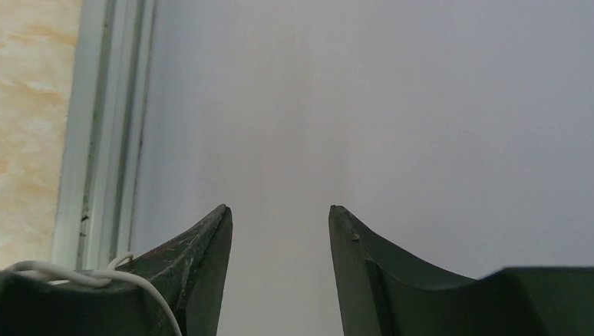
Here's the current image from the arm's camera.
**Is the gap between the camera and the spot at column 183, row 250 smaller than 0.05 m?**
no

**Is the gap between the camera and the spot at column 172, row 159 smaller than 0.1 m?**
no

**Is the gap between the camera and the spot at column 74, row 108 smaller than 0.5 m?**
yes

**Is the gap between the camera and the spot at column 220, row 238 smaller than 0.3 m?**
yes

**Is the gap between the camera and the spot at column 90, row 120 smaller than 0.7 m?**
yes

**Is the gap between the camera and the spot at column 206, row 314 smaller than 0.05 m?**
no

